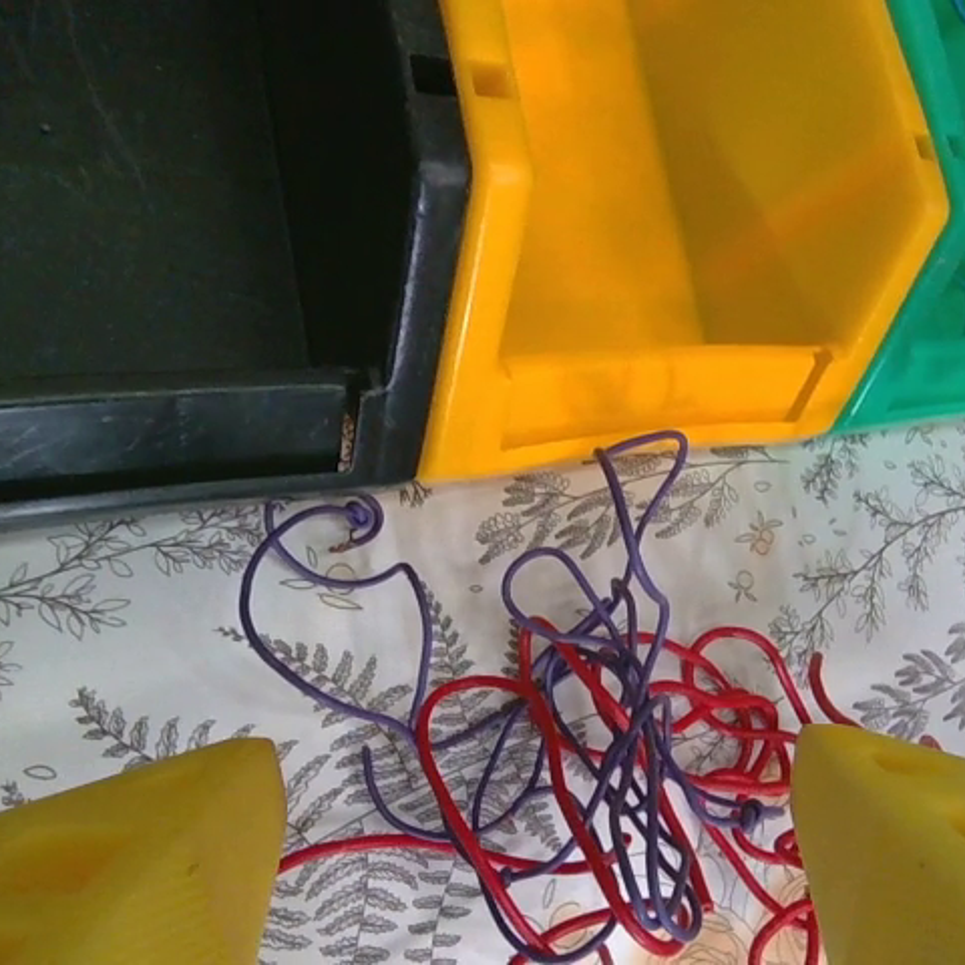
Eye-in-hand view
Question: After flipping this image so left swaps with right, is the black rectangular plastic bin at (165, 222) on the right or left?
Answer: right

Question: If the black rectangular plastic bin at (165, 222) were nudged toward the picture's centre line, which way would it travel, left or right?
Answer: right

